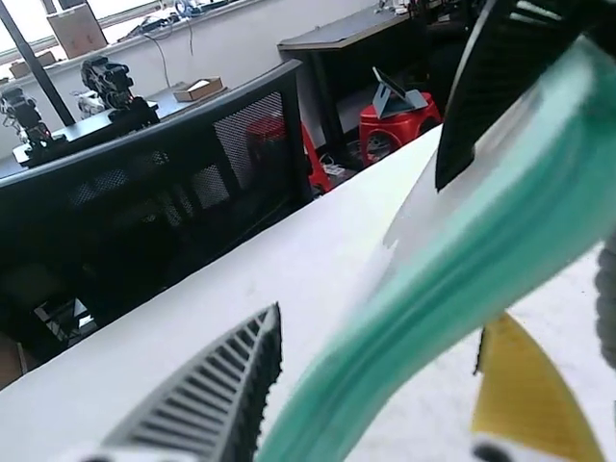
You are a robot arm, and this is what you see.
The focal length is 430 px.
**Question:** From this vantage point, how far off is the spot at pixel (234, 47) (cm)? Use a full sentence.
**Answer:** The range from the camera to the spot at pixel (234, 47) is 219.3 cm.

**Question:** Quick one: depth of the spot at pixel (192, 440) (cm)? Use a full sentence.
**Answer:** The camera sees the spot at pixel (192, 440) at a depth of 8.2 cm.

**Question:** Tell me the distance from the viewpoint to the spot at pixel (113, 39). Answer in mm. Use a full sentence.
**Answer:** The depth of the spot at pixel (113, 39) is 1976 mm.

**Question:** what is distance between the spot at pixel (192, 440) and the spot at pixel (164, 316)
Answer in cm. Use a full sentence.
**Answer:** The distance separating the spot at pixel (192, 440) and the spot at pixel (164, 316) is roughly 47.9 cm.

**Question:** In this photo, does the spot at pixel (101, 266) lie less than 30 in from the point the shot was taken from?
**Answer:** yes

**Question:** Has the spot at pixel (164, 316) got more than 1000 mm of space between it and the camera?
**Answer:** no

